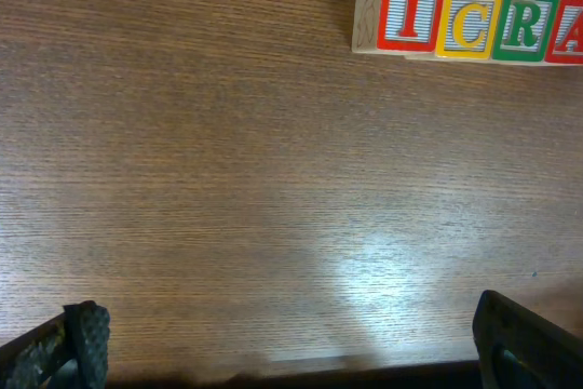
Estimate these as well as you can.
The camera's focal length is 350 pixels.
For the block at column 468, row 15, give the up-or-down offset from the gripper's boresight in the wrist image.
[1] down 7.6 cm
[2] up 7.6 cm
[2]
Advance the TCP 5.5 cm along its approach direction: would it remain short of the block at column 468, row 15?
[1] Yes
[2] No
[1]
left or right for the block at column 468, row 15
[1] left
[2] right
[2]
